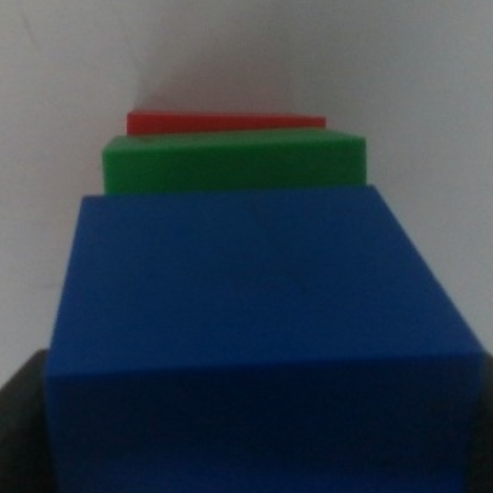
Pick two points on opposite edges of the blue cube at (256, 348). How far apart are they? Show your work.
Actual span ≈ 5.8 cm
Endpoints: (51, 348), (481, 348)
Span in the image = 481 - 51 = 430 px
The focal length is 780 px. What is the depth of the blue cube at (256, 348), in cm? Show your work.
Distance from the camera = focal length * actual span / span in the image = 780 * 5.8 / 430 = 10.5 cm
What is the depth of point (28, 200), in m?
0.240
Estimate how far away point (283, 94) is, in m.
0.242
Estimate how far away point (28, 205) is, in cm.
24.0
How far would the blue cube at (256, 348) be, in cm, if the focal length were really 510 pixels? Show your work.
Distance from the camera = focal length * actual span / span in the image = 510 * 5.8 / 430 = 6.9 cm
